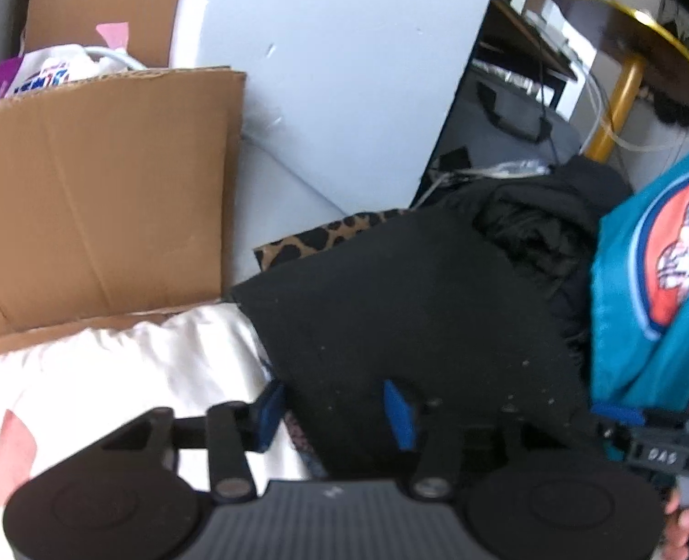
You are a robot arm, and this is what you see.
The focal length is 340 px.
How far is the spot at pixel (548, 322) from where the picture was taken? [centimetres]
Approximately 25.9 centimetres.
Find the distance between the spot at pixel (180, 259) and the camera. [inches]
Roughly 9.9 inches.
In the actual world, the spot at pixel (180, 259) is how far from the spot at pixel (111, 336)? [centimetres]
Approximately 8.5 centimetres.
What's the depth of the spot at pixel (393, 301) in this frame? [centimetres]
21.5 centimetres.
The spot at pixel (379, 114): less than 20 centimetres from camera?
no
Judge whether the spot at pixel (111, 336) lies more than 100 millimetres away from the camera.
yes
